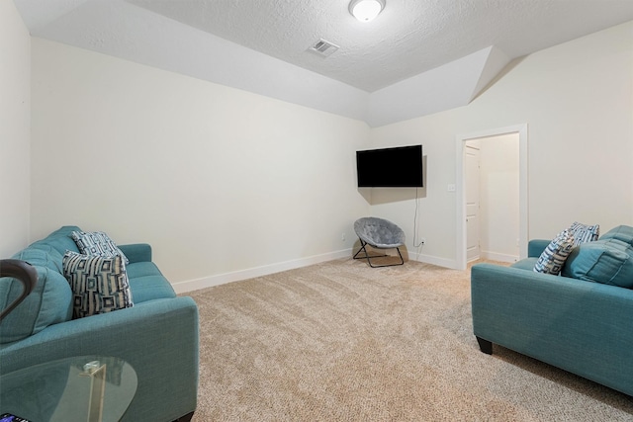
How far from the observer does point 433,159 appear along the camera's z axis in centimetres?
435

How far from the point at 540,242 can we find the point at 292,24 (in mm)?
3407

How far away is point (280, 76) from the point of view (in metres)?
3.62

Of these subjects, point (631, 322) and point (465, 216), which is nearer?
point (631, 322)

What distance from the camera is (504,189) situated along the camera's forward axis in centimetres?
453

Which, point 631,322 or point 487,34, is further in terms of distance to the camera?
point 487,34

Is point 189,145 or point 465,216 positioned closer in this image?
point 189,145

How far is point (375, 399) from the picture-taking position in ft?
4.93

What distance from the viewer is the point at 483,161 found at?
473 cm

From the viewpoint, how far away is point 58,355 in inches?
40.8

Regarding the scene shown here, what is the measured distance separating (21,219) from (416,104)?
482 cm

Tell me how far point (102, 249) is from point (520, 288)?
3.20m

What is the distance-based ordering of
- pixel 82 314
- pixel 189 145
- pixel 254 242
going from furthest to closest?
pixel 254 242, pixel 189 145, pixel 82 314

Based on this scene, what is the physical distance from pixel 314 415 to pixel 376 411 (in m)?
0.33

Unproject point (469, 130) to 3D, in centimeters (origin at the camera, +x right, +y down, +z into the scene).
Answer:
(222, -116, 390)

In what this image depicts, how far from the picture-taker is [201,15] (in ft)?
8.24

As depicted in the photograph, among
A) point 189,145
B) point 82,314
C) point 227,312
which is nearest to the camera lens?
point 82,314

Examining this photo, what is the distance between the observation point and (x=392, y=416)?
138 cm

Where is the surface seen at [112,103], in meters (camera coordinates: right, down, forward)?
(-2.11, -1.11, 2.78)

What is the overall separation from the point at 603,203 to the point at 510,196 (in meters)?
1.60

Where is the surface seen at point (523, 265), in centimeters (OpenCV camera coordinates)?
(185, 49, 240)

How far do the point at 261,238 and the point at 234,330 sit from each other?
5.58 ft

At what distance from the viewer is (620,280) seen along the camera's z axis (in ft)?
4.77
